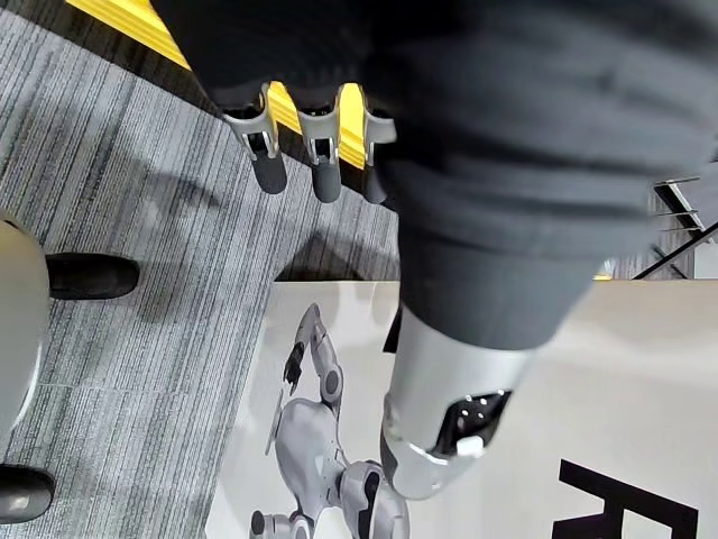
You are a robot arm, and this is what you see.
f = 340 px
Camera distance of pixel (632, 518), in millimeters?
164
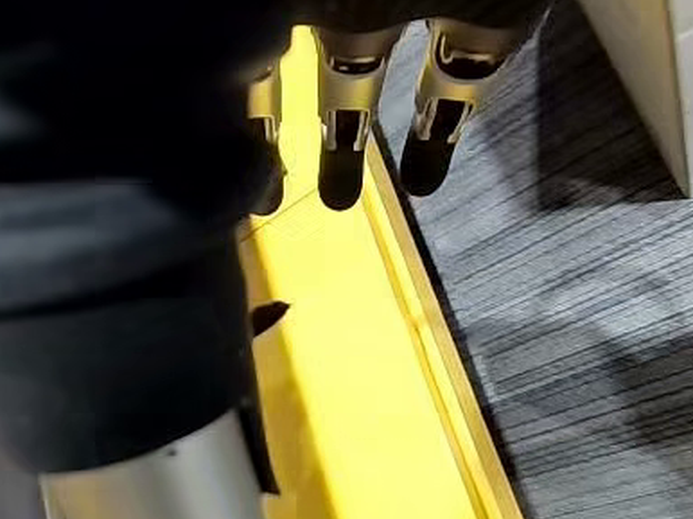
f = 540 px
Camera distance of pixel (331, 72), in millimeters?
134
